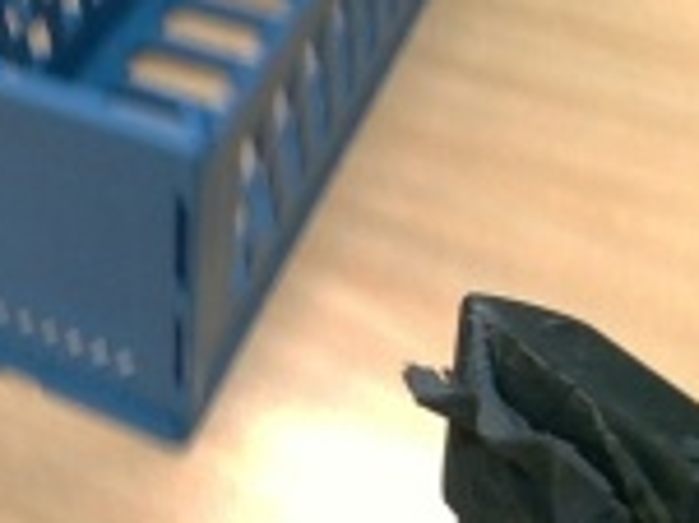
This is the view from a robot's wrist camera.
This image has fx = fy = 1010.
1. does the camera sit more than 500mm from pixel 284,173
No.
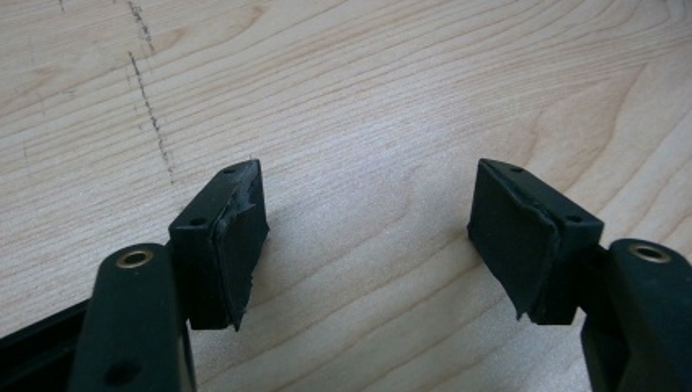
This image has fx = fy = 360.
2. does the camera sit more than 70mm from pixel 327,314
Yes.
